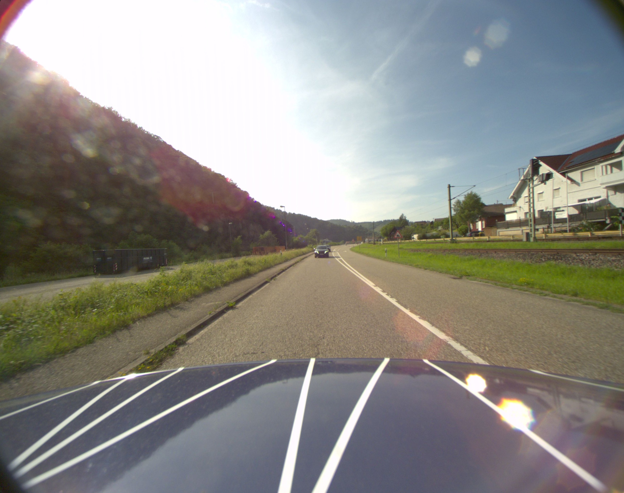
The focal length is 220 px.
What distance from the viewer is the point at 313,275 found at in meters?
12.5

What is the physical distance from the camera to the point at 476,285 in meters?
8.52

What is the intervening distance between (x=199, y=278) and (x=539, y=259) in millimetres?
14973

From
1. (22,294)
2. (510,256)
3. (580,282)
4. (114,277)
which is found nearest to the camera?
(580,282)

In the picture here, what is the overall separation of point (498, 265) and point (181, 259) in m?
46.4

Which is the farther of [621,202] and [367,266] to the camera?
[621,202]

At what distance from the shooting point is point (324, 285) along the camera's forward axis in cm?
936

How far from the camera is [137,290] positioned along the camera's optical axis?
625 cm

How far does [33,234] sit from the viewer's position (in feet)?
162

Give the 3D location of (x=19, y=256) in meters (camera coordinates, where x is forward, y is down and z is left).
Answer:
(49.96, 1.64, 66.88)

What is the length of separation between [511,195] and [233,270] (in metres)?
47.9

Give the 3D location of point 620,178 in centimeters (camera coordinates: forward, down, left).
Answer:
(2346, -756, -3296)

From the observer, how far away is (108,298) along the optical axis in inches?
212

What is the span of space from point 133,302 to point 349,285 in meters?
7.17

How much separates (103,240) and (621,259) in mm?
113587

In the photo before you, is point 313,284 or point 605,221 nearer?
point 313,284

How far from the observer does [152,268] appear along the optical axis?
2783 centimetres

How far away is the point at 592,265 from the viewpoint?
8350 mm

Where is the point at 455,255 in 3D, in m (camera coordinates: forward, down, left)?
(16.71, 0.46, -10.82)

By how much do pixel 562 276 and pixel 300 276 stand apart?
36.0ft

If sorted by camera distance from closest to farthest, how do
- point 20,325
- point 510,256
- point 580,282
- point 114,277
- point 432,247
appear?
1. point 20,325
2. point 580,282
3. point 510,256
4. point 114,277
5. point 432,247

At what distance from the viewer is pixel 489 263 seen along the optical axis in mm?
12250

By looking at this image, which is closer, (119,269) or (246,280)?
(246,280)
